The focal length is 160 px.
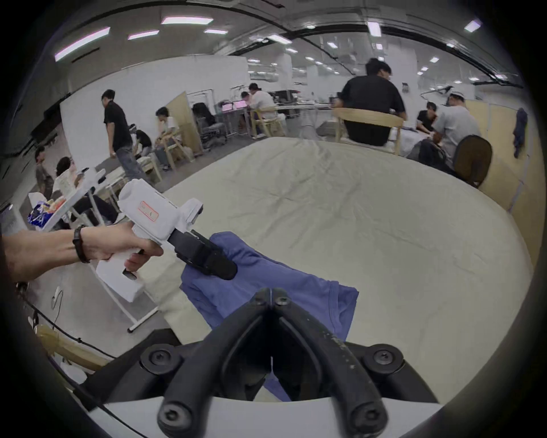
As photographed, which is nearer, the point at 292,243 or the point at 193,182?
the point at 292,243

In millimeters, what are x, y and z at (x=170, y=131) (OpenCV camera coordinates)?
(-1886, -1613, 2270)

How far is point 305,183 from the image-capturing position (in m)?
0.55

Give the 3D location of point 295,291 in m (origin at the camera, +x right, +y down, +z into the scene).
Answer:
(0.032, 0.109, 0.229)

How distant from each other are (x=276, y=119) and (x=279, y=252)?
3464mm

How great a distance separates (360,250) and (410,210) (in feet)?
0.86

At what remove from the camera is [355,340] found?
7.27 inches

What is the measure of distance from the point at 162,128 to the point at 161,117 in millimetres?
285

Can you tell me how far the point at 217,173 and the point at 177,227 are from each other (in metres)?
0.56

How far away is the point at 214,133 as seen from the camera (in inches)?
129.32

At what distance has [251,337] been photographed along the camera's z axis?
0.07 meters

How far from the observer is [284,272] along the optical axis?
24.8 cm

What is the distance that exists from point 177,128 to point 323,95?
6.89 metres

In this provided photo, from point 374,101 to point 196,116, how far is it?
11.150 ft

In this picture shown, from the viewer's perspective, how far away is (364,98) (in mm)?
808

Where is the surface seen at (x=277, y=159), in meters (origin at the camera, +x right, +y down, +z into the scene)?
(0.017, -0.292, 0.753)

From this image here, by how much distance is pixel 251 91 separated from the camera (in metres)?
2.56

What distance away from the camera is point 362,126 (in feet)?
3.10

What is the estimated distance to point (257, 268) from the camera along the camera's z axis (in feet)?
0.86

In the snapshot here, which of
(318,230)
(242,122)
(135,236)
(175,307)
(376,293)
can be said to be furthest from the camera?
(242,122)

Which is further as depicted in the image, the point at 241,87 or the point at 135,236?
the point at 241,87

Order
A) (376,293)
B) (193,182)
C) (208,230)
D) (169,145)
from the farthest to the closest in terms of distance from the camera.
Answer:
(169,145) > (193,182) > (208,230) > (376,293)

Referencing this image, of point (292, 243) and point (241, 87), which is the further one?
point (241, 87)
